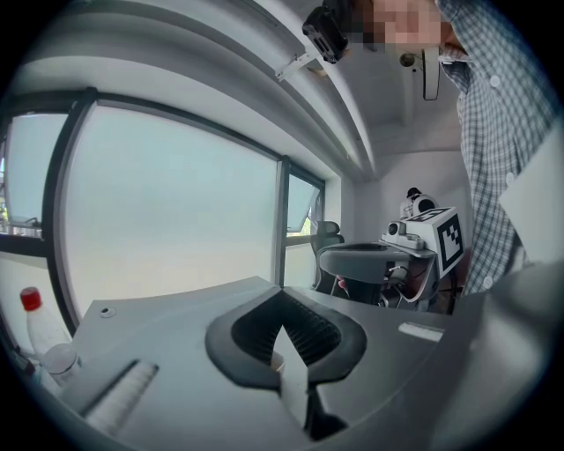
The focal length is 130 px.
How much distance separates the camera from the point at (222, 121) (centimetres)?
68.9 centimetres from the camera.
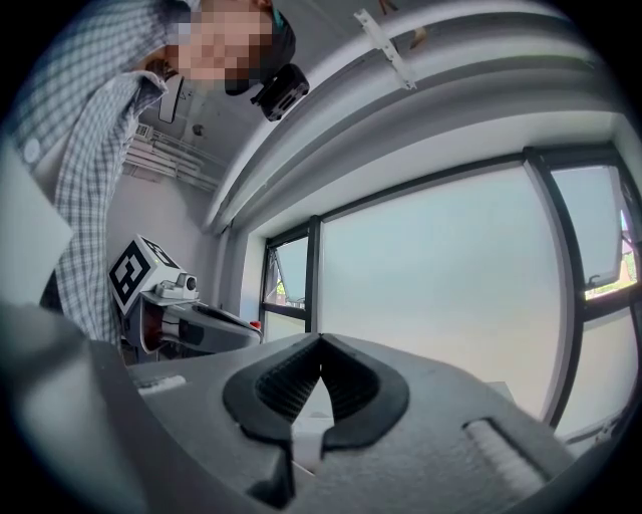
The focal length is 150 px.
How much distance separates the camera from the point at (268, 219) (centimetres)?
135.8 centimetres from the camera.
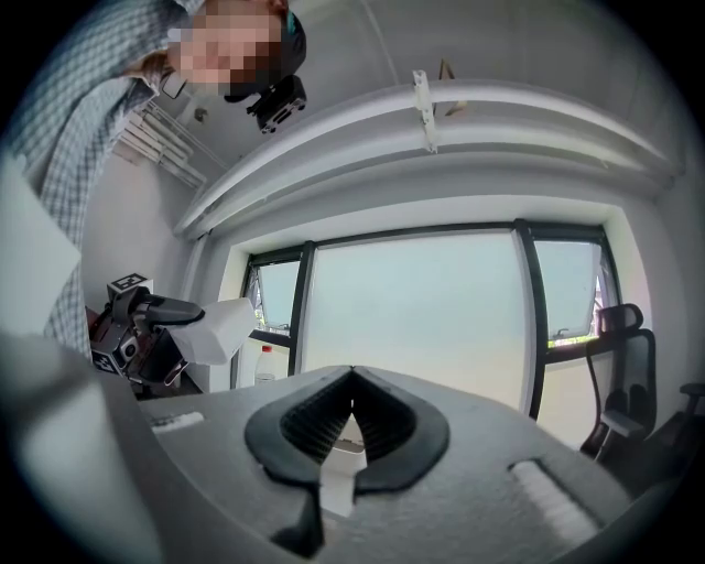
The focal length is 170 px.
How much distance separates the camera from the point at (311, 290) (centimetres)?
130.4 centimetres from the camera.
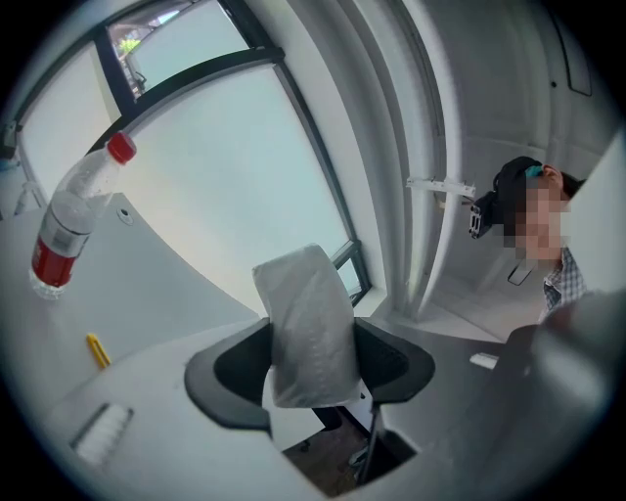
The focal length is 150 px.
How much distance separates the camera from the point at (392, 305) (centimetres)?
229.1 centimetres from the camera.
